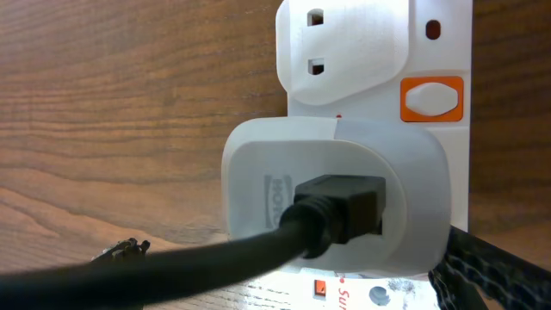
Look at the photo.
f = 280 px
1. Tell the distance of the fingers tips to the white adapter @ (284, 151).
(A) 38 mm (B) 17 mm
(A)
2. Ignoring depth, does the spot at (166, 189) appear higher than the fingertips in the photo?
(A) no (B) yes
(B)
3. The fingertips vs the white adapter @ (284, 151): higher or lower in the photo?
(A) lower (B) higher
(A)
